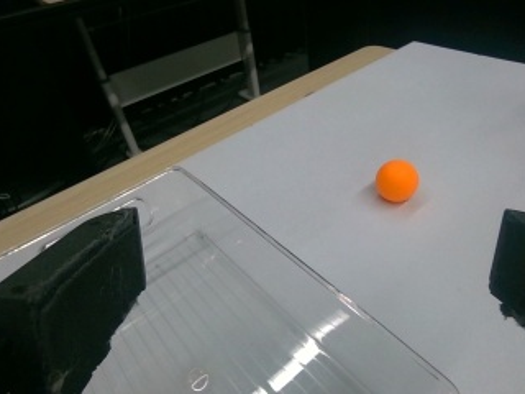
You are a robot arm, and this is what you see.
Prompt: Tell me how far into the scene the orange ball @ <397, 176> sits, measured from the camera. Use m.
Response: Approximately 0.332 metres.

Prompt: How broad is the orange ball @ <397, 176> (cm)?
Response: Approximately 4.0 centimetres.

